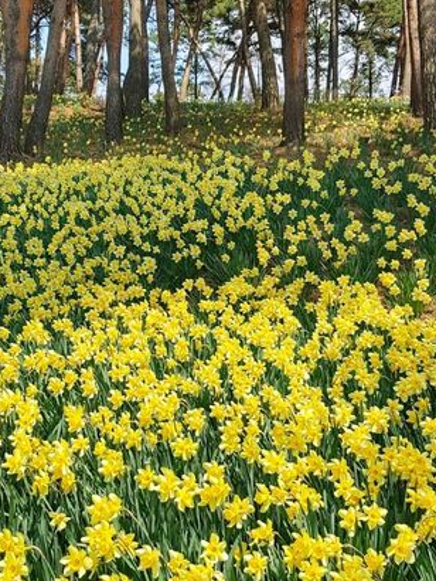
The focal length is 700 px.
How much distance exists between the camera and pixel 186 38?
38.8m

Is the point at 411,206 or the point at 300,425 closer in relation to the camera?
the point at 300,425

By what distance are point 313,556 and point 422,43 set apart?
1082 cm

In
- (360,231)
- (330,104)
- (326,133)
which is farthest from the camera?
(330,104)

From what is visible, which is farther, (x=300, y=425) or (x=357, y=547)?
(x=300, y=425)

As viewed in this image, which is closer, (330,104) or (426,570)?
(426,570)

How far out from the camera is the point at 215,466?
235 centimetres

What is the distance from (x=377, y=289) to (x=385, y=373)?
5.08 feet

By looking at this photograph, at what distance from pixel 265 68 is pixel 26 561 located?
53.9 feet

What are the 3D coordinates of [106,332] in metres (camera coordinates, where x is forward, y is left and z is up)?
(3.94, 0.64, -0.23)

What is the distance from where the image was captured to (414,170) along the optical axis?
753 centimetres

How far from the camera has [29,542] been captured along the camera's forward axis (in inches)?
88.8

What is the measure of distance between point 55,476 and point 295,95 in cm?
914

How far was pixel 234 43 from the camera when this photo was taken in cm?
3854

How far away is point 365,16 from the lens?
120 feet

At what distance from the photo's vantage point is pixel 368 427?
265 cm

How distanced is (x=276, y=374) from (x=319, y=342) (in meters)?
0.40

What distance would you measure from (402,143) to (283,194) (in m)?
3.91

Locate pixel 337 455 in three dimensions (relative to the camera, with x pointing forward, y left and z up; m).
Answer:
(2.76, -0.45, -0.63)

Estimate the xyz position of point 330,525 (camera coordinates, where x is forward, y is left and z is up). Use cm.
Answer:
(230, -35, -74)

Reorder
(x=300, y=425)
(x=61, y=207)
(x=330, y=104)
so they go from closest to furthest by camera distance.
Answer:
(x=300, y=425), (x=61, y=207), (x=330, y=104)

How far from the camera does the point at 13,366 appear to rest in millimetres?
3424

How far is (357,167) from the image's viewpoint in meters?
7.39
